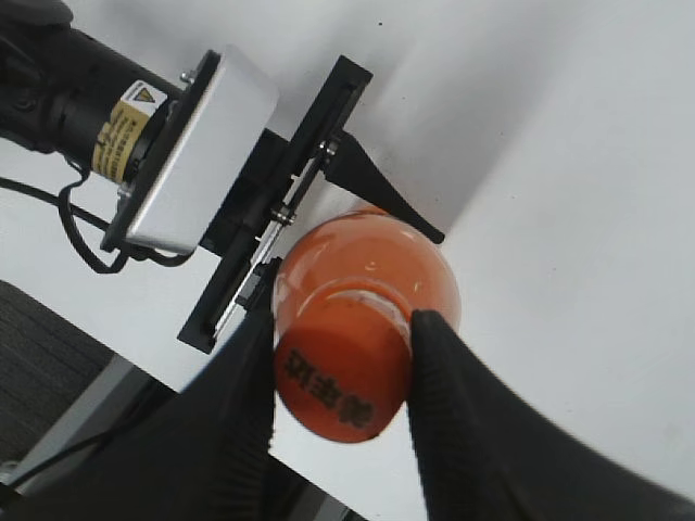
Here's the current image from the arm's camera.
- For a 1.1 centimetres opening, is the ribbed orange cap narrow enough? Format: JSON
- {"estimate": false}
- Which is farther away in this picture, the bottle or the label @ (119, 135)? Format: JSON
- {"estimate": "label"}
- From the camera, how far is the ribbed orange cap in cm? Round it. Format: JSON
- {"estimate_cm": 10}
